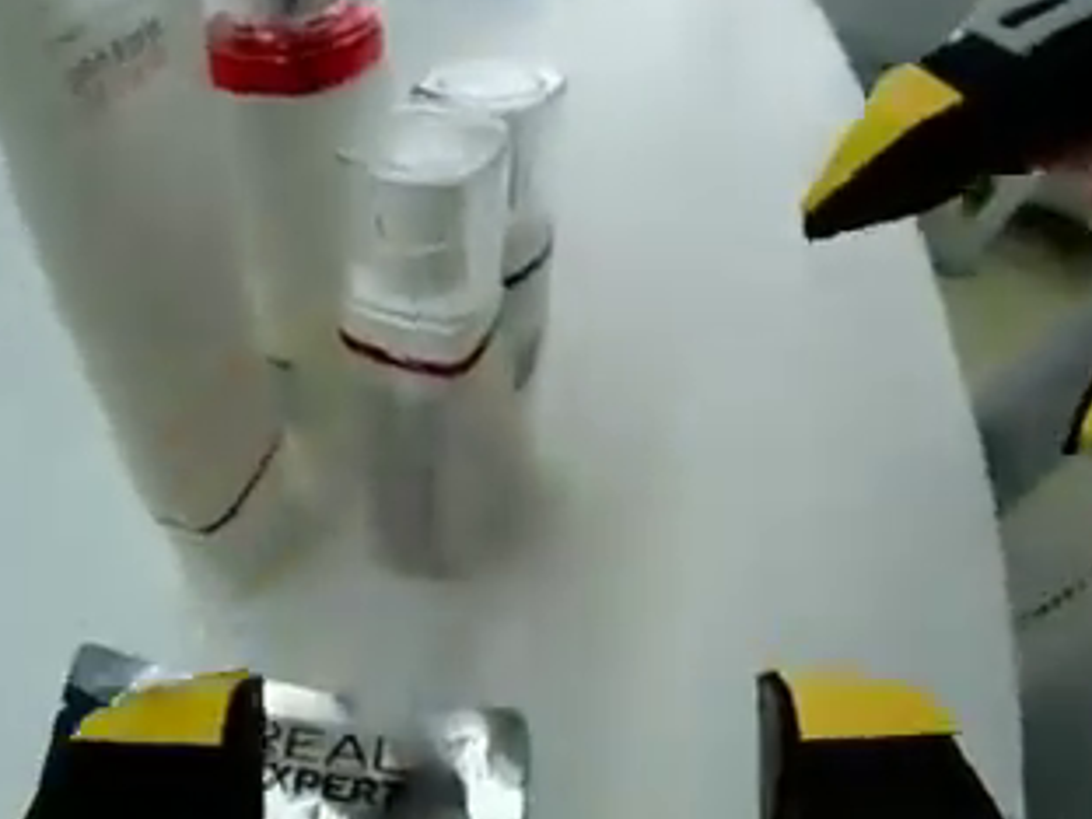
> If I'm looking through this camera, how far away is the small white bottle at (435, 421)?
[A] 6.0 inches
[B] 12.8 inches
[A]
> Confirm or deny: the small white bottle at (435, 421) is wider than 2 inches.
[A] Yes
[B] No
[B]
